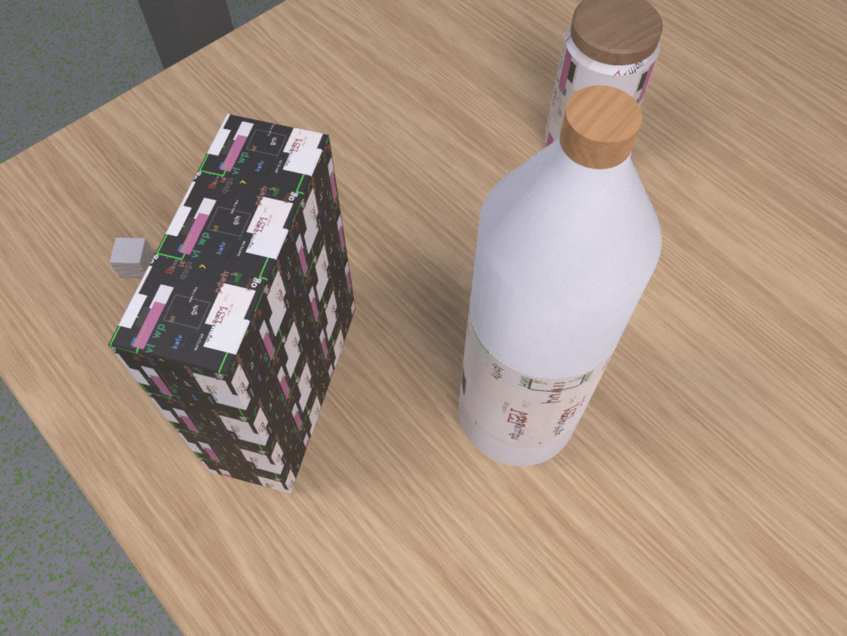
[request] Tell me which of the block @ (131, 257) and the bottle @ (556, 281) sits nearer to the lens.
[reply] the bottle
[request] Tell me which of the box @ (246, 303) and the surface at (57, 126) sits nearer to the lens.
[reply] the box @ (246, 303)
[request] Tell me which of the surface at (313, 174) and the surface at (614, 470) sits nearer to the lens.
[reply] the surface at (313, 174)
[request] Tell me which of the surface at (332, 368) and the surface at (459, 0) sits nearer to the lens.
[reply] the surface at (332, 368)
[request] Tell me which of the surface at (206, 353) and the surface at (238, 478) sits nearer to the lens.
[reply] the surface at (206, 353)
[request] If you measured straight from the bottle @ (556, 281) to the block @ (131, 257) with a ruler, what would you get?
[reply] about 15.6in
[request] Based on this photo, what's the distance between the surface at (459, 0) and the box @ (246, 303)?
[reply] about 20.9in
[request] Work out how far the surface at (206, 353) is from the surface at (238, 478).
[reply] about 7.9in
